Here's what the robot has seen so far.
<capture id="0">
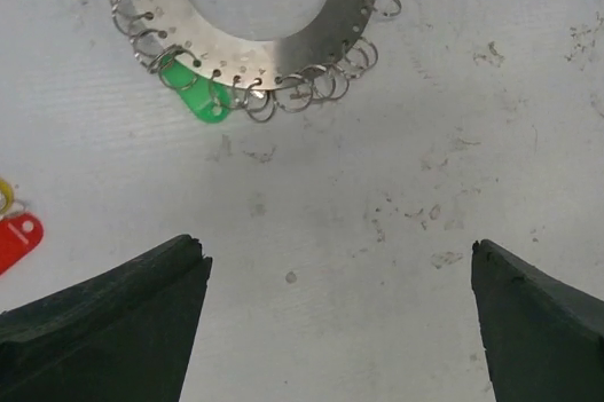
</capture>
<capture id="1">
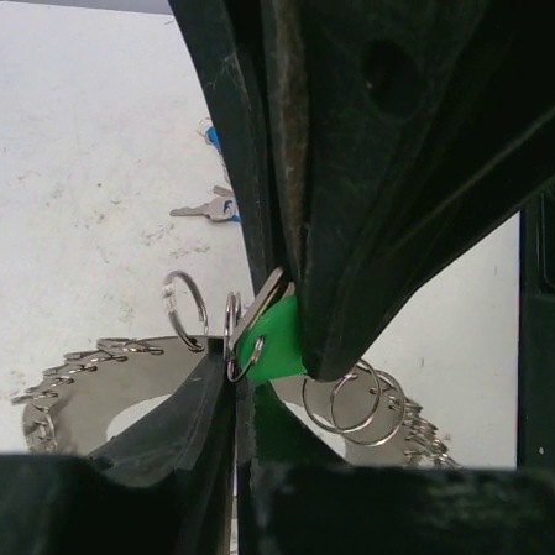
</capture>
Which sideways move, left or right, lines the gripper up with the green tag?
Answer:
right
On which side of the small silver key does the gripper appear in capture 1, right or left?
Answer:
right
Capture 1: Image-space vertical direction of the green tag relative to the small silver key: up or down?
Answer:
down
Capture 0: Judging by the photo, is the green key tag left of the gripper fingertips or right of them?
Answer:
left
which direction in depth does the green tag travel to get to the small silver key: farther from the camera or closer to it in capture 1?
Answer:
farther
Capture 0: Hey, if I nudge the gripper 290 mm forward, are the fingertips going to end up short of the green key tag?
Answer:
no
